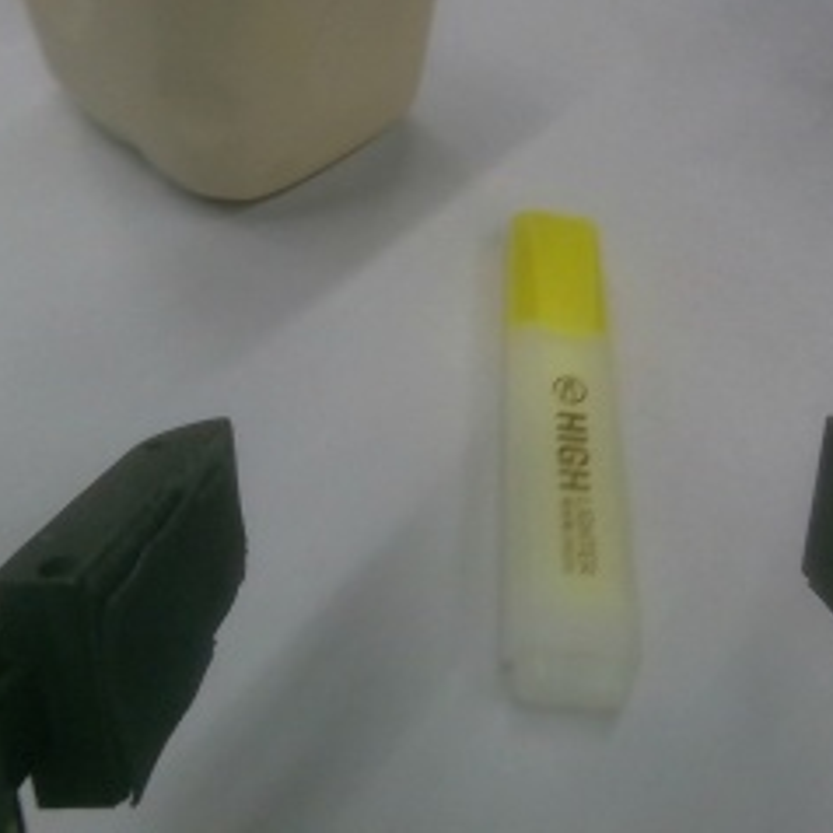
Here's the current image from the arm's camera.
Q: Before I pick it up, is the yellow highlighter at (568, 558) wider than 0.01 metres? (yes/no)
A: yes
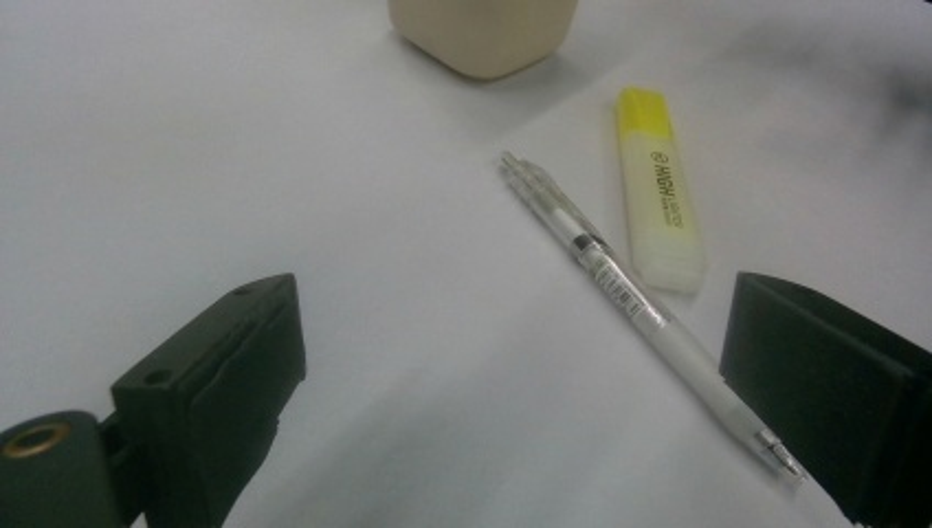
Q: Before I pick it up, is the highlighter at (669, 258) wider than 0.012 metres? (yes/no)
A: yes
